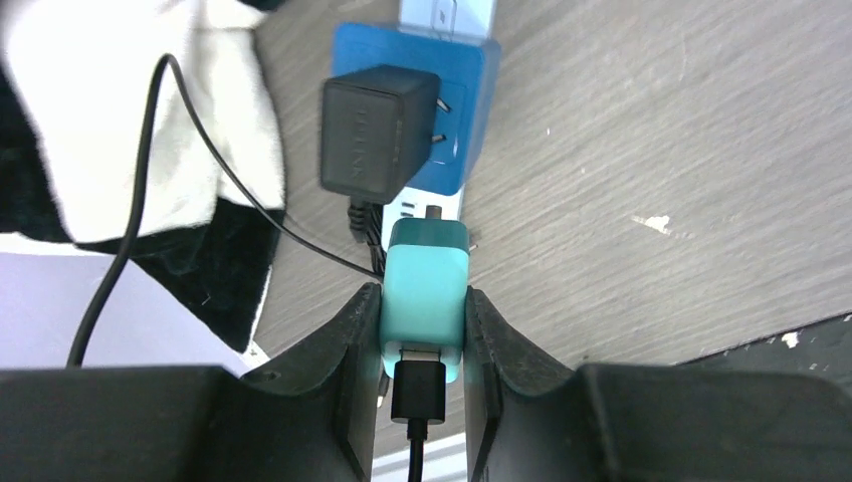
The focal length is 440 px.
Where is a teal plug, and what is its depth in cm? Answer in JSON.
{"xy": [421, 326], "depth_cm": 12.7}
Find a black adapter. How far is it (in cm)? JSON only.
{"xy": [380, 99], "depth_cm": 12.1}
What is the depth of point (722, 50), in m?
0.205
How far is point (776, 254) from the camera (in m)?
0.240
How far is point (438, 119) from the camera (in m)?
0.165
